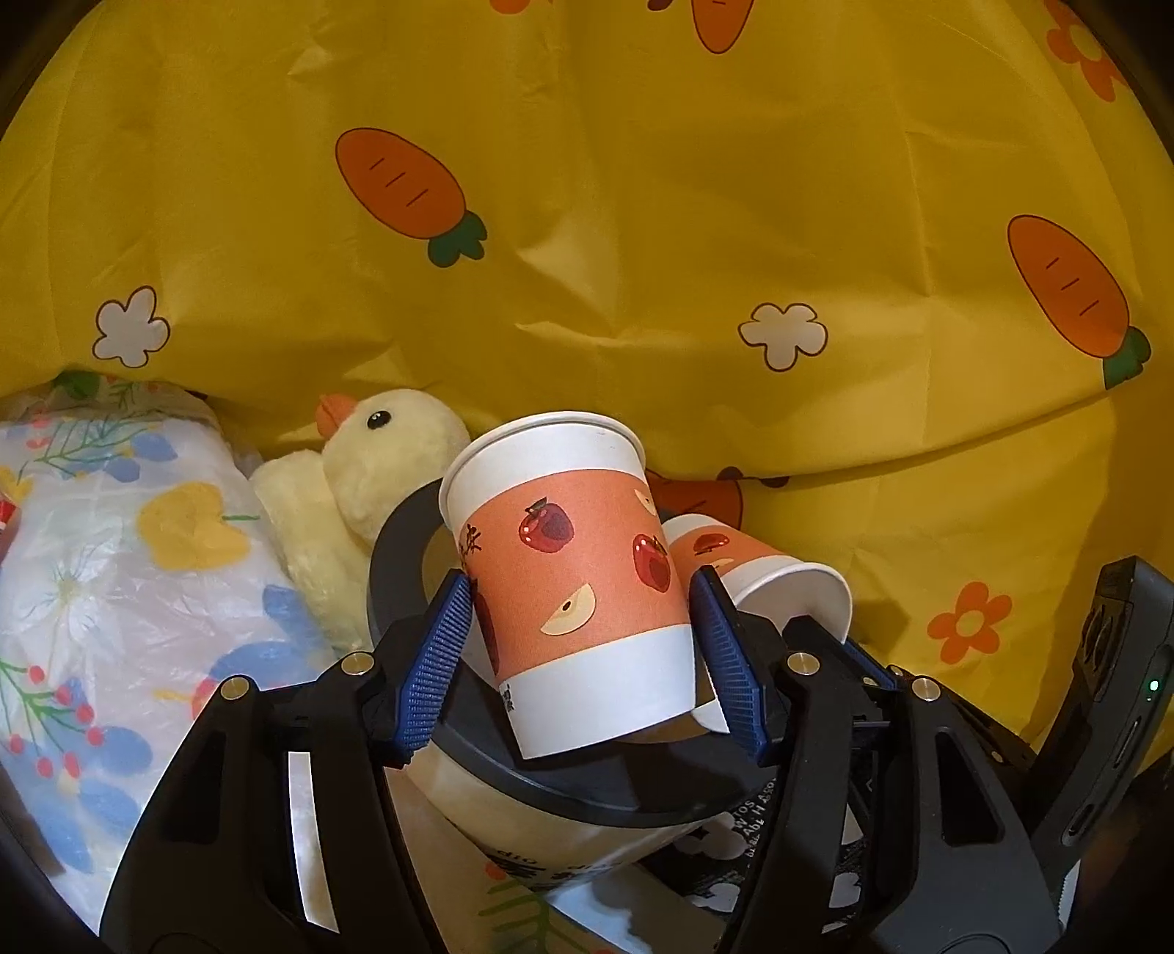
Sorting the image centre and the plush duck by x ascending, which comes first, the centre or the object?

the object

For someone standing opposite the camera and facing it, is the plush duck to their left or right of the orange apple-print paper cup?

right

To touch the plush duck, would the camera have to travel farther than the orange apple-print paper cup is from it?

yes

